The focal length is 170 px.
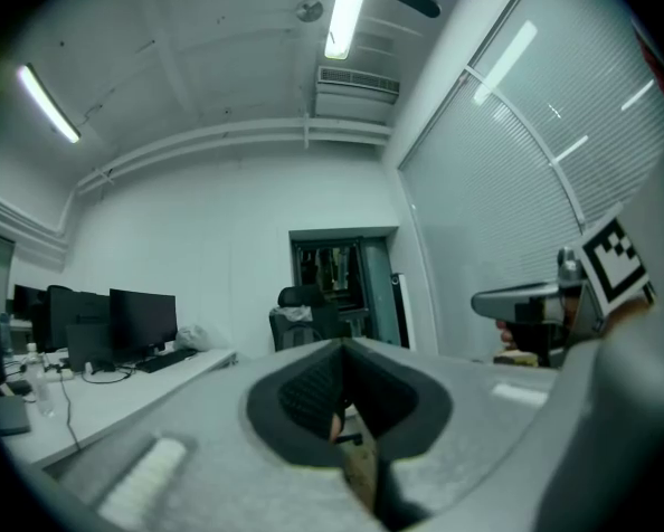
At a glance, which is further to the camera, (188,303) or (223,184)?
(223,184)

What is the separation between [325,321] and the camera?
1.291m

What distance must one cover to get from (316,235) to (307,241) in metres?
0.194

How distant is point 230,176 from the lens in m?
1.791

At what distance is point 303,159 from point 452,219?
1.892 m

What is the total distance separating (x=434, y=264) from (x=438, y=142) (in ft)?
3.764

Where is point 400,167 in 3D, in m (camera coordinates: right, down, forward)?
(0.813, -1.164, 1.722)

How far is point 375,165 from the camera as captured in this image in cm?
209.9

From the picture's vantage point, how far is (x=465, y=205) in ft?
3.498

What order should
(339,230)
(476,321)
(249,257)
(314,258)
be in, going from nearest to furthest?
1. (476,321)
2. (249,257)
3. (339,230)
4. (314,258)

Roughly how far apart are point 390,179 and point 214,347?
276.5 cm

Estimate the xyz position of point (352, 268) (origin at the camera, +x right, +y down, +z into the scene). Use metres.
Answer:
(0.274, 0.038, 2.217)

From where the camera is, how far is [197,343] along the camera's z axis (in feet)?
4.140

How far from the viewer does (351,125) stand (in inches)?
62.67

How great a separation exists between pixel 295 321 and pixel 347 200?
1442 millimetres

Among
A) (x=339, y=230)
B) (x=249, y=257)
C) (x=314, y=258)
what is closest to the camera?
(x=249, y=257)

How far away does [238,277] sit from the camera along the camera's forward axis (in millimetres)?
1563

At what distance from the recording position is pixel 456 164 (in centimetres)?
104.6

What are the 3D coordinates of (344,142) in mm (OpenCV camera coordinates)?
(188, -1823, 2130)

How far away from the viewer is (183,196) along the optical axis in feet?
5.422

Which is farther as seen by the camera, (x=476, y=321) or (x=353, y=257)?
(x=353, y=257)

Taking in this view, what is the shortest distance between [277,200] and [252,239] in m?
0.540

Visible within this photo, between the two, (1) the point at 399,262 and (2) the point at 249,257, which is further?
(1) the point at 399,262
